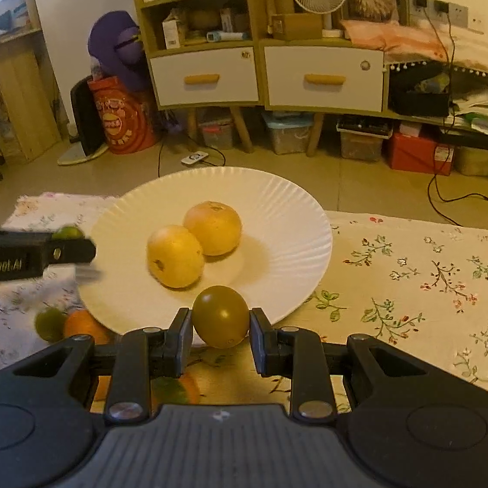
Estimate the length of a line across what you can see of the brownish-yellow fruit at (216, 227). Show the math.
Physical size ~ 4.9 cm
Edge pixels: (199, 204), (233, 250)
Size in pixels = sqrt((233 - 199)**2 + (250 - 204)**2) = 57 px
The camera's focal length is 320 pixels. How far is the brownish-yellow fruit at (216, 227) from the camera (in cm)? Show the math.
Distance = focal length * physical size / size in pixels = 320 * 4.9 / 57 = 27.5 cm
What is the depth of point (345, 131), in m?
0.930
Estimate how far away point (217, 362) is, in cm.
21.0
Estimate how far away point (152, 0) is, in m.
0.835
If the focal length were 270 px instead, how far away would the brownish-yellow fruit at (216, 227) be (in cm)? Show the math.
Distance = focal length * physical size / size in pixels = 270 * 4.9 / 57 = 23.2 cm
